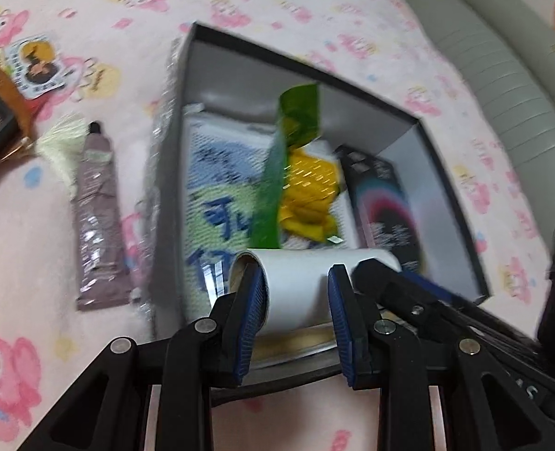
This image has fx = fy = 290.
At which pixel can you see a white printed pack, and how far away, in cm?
x=221, y=195, 20.7 cm
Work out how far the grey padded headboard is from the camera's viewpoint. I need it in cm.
The depth is 56.8 cm.
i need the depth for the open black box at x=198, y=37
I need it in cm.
Estimated at 17.9 cm.
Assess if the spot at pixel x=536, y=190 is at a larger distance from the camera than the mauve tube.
yes
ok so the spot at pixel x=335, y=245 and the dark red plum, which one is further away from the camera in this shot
I don't see any dark red plum in this image.
